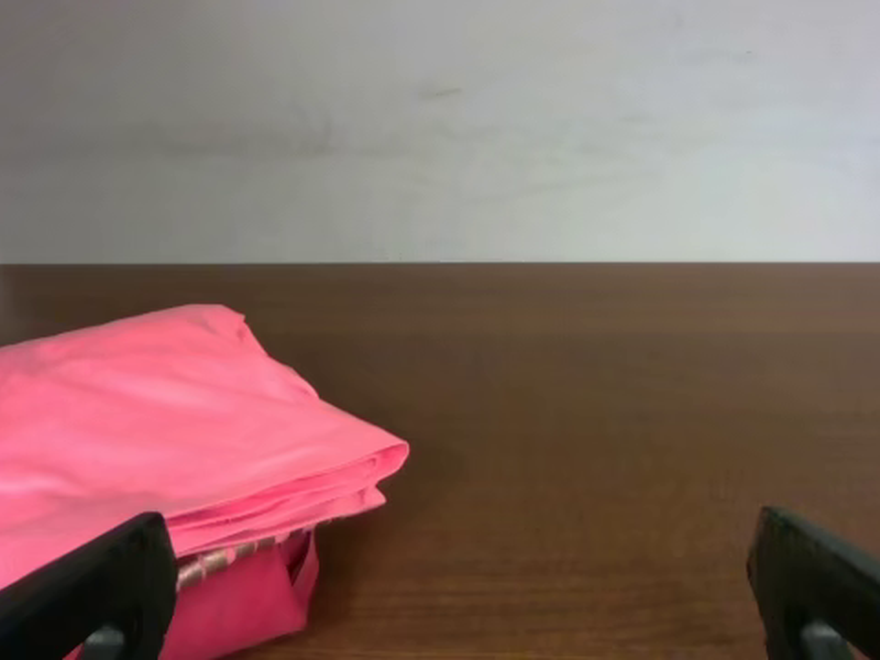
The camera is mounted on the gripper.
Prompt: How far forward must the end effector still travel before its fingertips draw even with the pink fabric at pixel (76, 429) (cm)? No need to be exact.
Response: 15 cm

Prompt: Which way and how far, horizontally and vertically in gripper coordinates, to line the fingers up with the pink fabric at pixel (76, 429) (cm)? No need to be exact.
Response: left by 17 cm, then down by 8 cm

